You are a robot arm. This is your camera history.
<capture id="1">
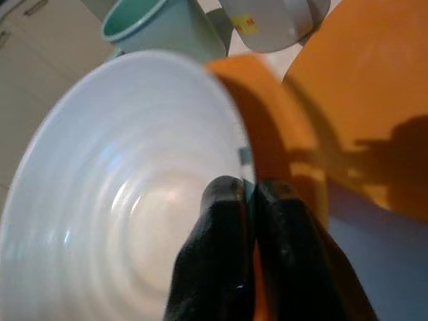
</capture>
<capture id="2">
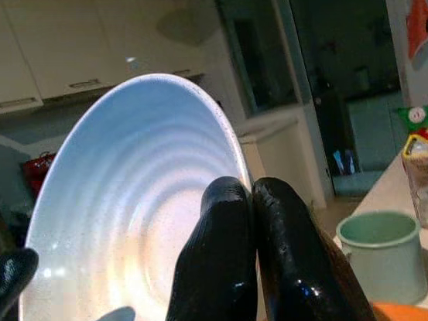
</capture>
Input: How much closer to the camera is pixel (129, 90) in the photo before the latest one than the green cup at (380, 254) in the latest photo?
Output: 5.8 inches.
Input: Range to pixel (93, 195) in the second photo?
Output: Approximately 7.9 inches.
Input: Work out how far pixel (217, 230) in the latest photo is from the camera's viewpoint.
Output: Approximately 2.6 inches.
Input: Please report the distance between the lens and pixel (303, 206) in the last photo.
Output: Approximately 3.1 inches.
